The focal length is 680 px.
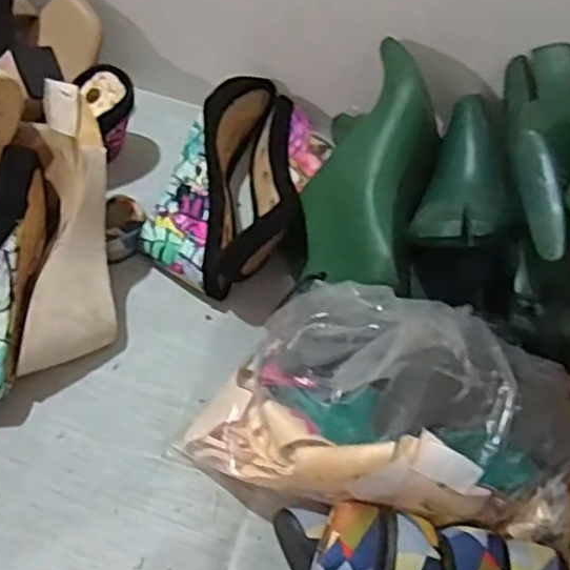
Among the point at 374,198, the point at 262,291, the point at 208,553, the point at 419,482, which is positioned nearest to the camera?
the point at 419,482

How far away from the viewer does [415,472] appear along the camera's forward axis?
46.4 cm

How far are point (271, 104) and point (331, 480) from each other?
40.6 cm

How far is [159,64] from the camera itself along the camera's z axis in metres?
0.731

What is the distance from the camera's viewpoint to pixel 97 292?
1.856ft

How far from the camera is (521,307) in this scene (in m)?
0.566

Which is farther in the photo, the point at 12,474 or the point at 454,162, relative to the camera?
the point at 454,162

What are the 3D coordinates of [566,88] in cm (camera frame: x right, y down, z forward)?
(21.6, -15.2, 60.8)

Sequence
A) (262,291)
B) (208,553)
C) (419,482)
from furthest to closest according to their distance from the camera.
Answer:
(262,291) → (208,553) → (419,482)

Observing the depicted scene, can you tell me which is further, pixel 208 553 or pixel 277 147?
pixel 277 147

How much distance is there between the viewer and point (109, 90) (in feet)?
2.124

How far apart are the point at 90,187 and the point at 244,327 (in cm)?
18.5

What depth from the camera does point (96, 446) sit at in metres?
0.544

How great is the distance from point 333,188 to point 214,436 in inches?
8.95

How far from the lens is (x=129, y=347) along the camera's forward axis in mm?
597

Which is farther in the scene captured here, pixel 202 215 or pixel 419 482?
pixel 202 215

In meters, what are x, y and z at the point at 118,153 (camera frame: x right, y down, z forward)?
(-0.173, -0.133, 0.692)

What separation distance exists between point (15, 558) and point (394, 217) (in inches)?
15.70

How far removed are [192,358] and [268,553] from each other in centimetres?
17.8

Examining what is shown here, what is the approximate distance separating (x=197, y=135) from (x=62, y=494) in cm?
34.6

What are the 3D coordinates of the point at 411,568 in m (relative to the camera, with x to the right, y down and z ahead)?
(0.079, 0.184, 0.447)

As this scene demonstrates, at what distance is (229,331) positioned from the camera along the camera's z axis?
620mm

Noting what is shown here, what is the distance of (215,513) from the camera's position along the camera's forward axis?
534 mm
